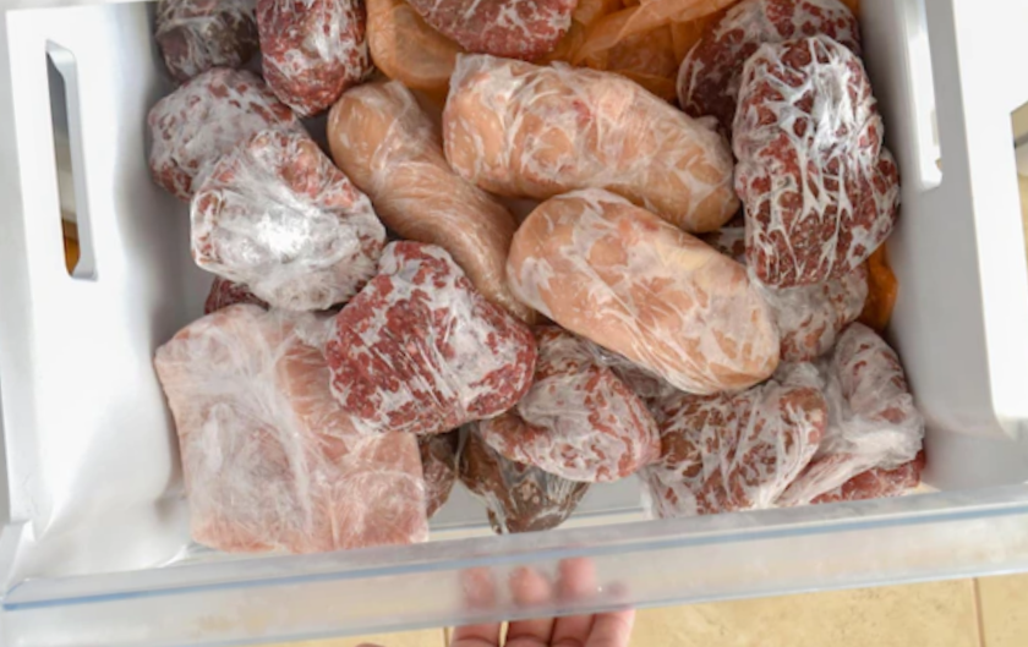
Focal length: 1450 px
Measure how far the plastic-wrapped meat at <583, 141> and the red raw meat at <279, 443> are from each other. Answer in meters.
0.214

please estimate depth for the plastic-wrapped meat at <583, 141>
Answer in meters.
0.710

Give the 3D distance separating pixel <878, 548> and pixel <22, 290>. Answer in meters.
0.391

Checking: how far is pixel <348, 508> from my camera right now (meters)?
0.723

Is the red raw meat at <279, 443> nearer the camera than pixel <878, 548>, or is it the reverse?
pixel <878, 548>

